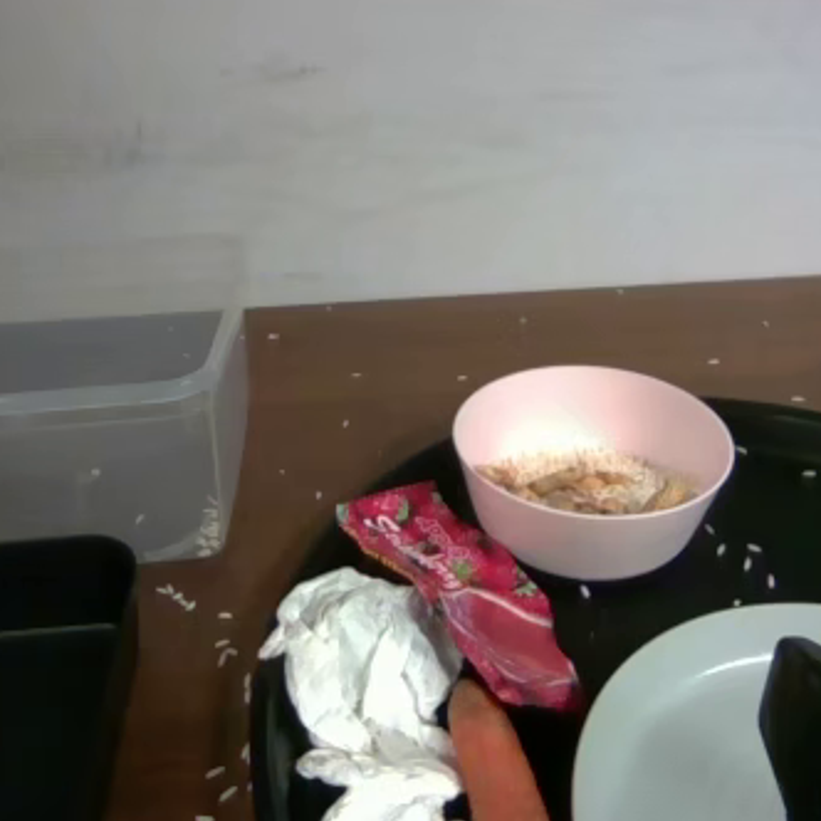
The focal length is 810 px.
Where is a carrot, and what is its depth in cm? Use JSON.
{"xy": [495, 772], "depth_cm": 24.9}
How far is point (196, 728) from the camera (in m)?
0.291
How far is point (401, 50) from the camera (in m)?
0.543
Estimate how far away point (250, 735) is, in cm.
26.7
